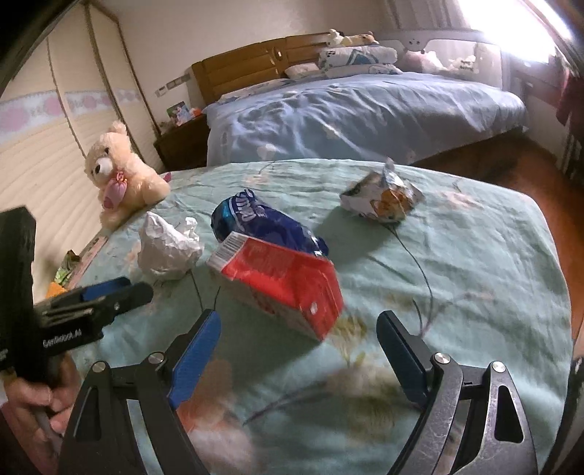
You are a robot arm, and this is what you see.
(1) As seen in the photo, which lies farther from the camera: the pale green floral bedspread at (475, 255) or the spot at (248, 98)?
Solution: the spot at (248, 98)
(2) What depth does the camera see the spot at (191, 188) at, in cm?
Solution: ~36.3 centimeters
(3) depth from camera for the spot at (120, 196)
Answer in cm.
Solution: ~33.2 centimeters
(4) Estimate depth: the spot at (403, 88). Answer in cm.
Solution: ~45.1 centimeters
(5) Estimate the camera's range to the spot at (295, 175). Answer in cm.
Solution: ~28.4 centimeters
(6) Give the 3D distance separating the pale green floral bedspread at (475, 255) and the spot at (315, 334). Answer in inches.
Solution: ~5.4 inches
